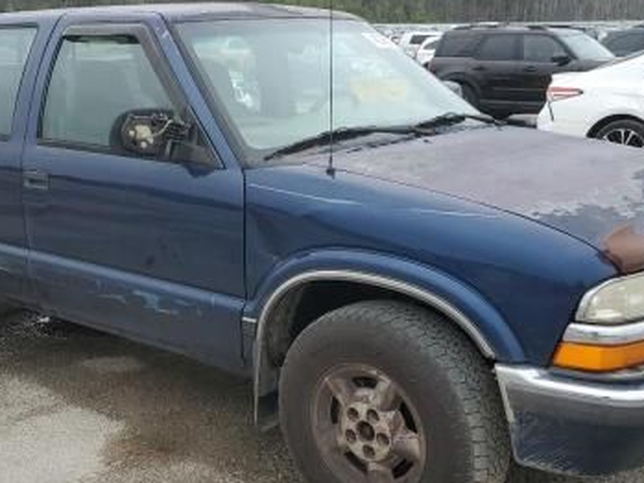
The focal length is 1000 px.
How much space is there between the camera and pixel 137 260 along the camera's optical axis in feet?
12.9

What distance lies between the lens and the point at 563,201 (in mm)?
3192

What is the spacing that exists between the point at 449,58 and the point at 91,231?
13.2 metres

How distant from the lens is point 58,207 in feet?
13.8

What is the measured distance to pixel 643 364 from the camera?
2.98 meters

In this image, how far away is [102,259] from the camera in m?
4.08

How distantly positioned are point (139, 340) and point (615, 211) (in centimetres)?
198

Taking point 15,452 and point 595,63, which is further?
point 595,63

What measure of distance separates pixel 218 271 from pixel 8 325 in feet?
8.77

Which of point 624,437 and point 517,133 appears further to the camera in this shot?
point 517,133

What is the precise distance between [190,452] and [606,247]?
1982 mm

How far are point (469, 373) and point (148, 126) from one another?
4.98ft

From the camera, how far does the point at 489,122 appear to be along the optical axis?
14.7 feet

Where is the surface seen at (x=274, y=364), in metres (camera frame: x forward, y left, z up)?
(3.63, 0.18, -0.45)

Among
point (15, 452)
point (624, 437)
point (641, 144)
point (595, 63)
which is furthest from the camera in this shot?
point (595, 63)

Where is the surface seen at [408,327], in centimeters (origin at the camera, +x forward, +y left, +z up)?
(314, -27, -27)

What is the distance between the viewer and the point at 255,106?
3892 millimetres

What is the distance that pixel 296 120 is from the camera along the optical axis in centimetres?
393

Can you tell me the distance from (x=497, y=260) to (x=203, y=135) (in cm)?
127

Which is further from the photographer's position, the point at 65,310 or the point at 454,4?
the point at 454,4

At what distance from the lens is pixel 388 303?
3284 millimetres

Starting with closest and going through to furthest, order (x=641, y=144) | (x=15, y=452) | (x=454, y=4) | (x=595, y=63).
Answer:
1. (x=15, y=452)
2. (x=641, y=144)
3. (x=595, y=63)
4. (x=454, y=4)

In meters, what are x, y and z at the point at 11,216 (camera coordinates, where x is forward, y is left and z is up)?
(4.43, 1.40, 0.12)
